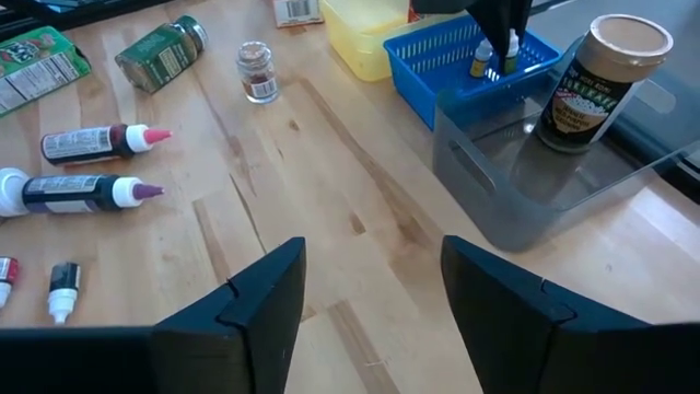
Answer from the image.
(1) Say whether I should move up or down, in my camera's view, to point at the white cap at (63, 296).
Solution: Down.
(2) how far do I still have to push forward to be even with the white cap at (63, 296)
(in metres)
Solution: 0.134 m.
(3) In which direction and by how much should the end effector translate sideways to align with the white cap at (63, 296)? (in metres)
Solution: Left by 0.233 m.
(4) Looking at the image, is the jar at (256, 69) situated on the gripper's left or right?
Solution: Left.
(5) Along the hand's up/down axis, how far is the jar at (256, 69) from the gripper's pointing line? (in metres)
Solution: Up by 0.048 m.
